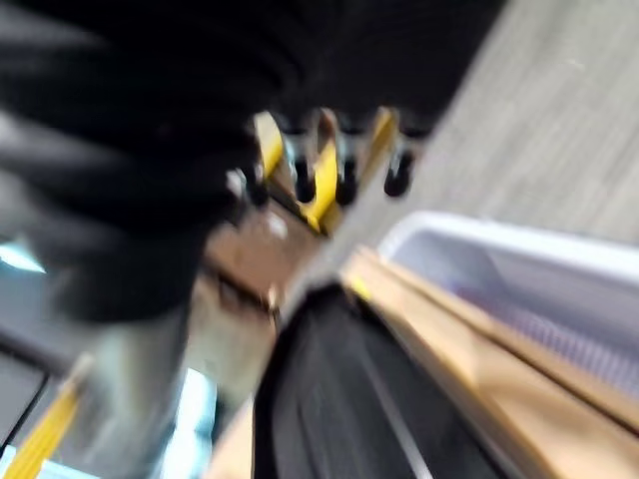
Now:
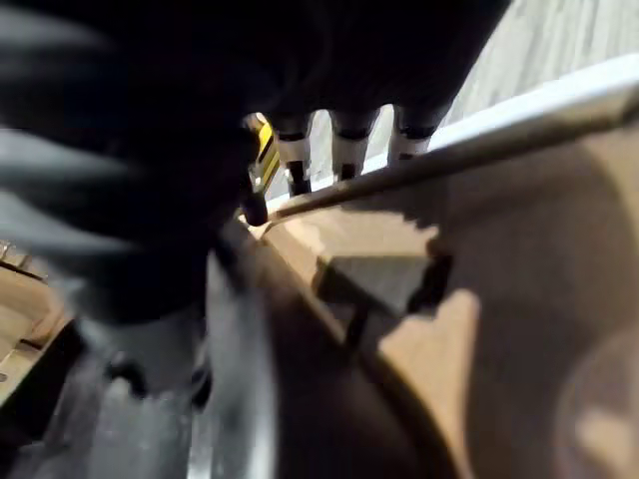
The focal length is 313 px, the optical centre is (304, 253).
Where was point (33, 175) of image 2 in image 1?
on the gripper
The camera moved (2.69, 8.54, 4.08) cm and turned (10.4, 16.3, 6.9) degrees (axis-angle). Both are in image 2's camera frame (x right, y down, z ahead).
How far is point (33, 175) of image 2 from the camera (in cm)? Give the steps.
Same point in image 1: it moves with the camera, so can't triangulate
Depth by eye ≈ 5.7 cm
